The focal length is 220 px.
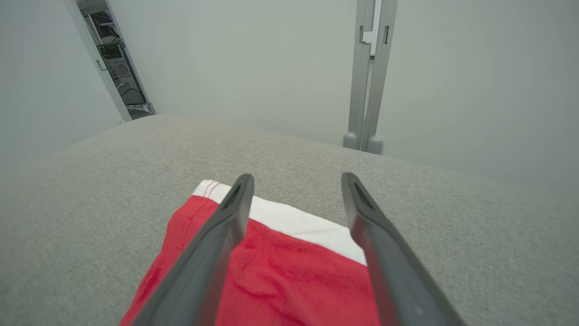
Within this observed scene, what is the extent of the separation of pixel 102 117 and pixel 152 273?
0.917 m

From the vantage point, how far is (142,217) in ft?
0.783

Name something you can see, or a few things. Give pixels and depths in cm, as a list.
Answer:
- garment (280,267): 14.2 cm
- grey metal post (360,77): 55.0 cm

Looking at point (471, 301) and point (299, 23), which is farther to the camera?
point (299, 23)

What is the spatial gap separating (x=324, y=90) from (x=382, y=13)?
218mm

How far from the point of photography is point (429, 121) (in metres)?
0.522

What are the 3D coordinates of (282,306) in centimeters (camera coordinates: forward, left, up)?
(12.5, 0.4, -8.1)

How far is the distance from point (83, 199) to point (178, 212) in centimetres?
20.0

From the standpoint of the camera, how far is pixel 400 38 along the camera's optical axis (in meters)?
0.465

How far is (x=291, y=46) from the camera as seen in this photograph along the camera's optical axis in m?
0.597

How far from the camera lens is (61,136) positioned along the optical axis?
722 millimetres

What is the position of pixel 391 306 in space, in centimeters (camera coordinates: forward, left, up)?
(5.7, -2.7, -3.7)

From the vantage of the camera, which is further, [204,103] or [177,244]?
[204,103]

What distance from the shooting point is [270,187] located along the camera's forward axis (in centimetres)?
26.1

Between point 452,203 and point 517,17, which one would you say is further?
point 517,17

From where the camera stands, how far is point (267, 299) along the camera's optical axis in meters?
0.128

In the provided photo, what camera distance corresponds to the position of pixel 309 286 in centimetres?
13.1

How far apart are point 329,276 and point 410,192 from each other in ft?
0.528
